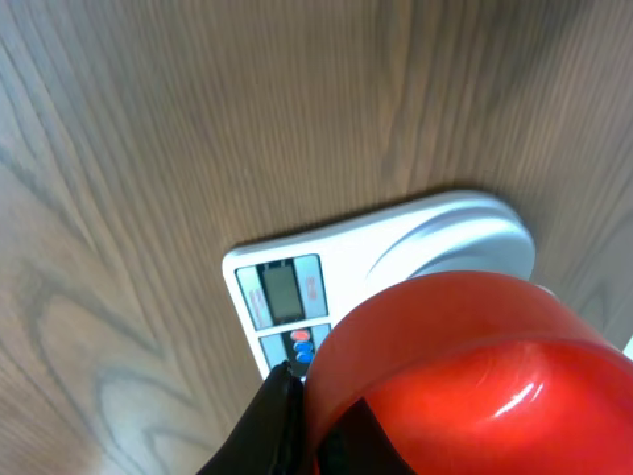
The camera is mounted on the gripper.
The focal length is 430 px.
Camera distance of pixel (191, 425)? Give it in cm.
38.9 cm
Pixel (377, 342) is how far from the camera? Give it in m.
0.077 m
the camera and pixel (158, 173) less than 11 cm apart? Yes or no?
No
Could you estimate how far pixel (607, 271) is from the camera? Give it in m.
0.436 m
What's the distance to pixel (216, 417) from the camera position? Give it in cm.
39.3 cm
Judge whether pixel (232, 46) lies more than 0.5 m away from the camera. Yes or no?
No
